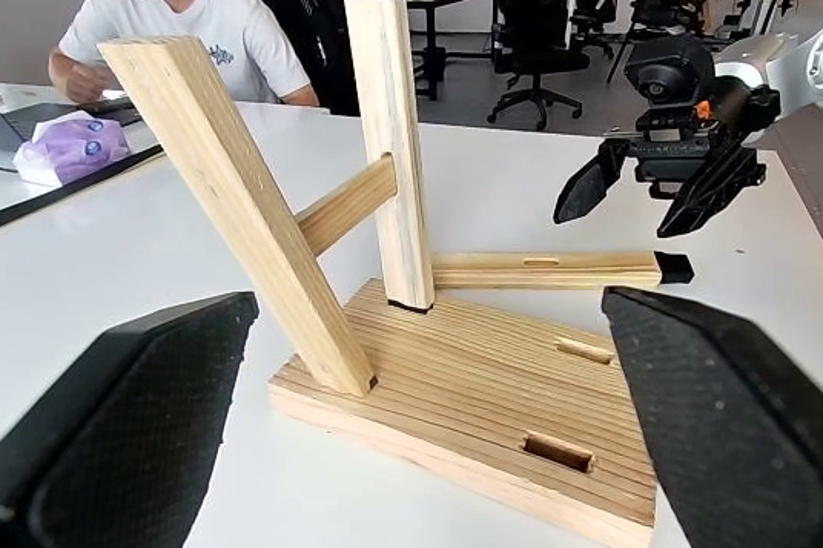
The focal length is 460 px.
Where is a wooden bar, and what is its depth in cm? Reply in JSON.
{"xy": [169, 75], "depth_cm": 17.4}
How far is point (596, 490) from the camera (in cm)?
23.3
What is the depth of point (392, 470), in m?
0.27
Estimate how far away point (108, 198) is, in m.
0.61
